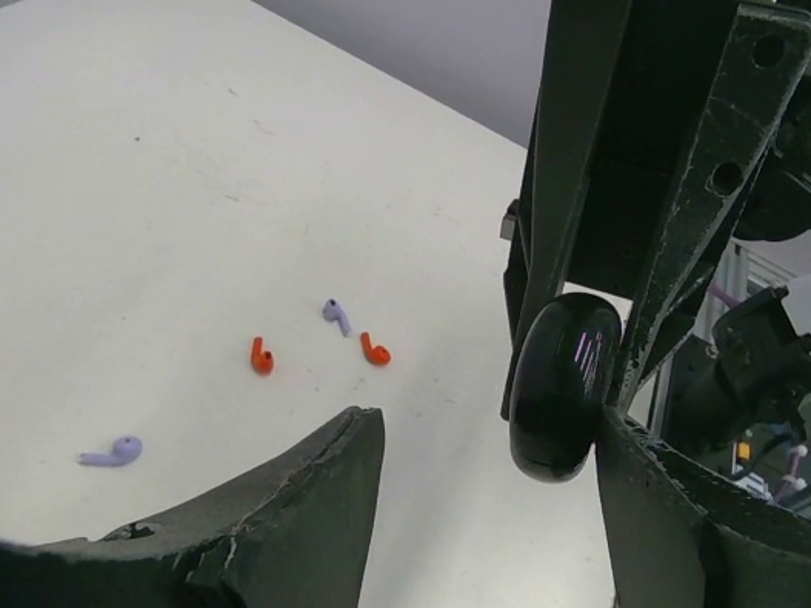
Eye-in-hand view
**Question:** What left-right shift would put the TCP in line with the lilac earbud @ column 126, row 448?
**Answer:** left 21.9 cm

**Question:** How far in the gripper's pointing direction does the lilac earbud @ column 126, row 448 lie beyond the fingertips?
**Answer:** roughly 10.0 cm

